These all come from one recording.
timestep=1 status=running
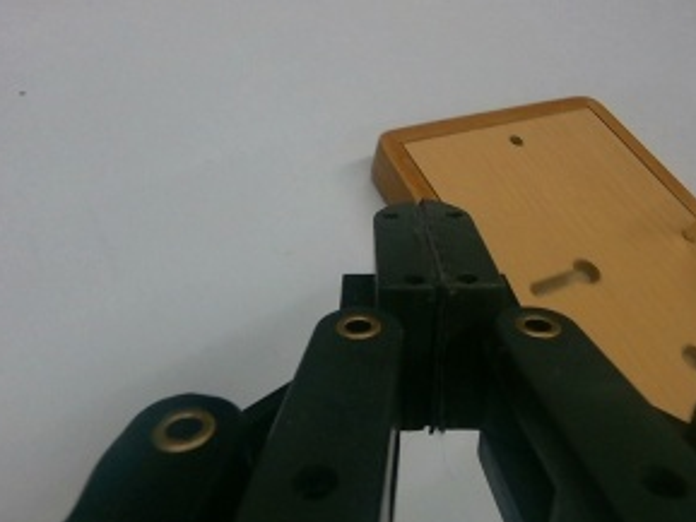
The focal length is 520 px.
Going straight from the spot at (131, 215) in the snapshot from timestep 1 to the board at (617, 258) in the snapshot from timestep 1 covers 17.9 cm.
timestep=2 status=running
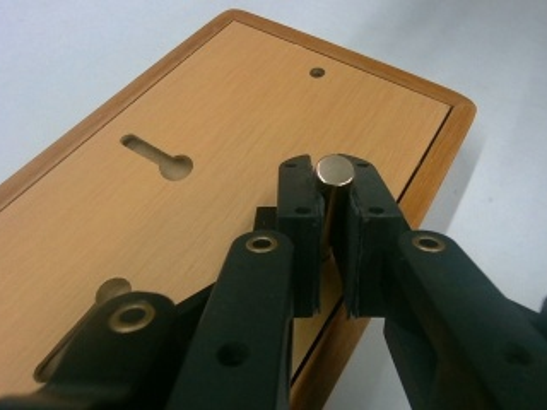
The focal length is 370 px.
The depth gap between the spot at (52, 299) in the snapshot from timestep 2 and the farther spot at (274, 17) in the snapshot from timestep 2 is 10.2 cm.
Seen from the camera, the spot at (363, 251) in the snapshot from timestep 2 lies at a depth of 7.9 cm.
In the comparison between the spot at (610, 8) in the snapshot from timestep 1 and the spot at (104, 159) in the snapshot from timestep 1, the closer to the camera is the spot at (104, 159) in the snapshot from timestep 1.
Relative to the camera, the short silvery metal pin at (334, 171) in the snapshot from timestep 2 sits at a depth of 9.2 cm.
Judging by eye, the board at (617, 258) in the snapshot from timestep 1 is 18.9 cm from the camera.
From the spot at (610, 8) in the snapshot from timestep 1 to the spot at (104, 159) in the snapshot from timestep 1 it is 34.8 cm.
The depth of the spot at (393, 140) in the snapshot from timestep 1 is 20.9 cm.
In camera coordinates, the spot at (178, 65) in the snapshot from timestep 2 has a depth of 15.6 cm.
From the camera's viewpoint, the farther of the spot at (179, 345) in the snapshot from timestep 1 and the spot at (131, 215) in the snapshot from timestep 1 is the spot at (131, 215) in the snapshot from timestep 1.
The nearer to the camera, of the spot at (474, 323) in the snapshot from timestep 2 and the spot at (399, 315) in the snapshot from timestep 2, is the spot at (474, 323) in the snapshot from timestep 2.
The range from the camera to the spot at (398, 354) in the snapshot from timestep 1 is 7.0 cm.
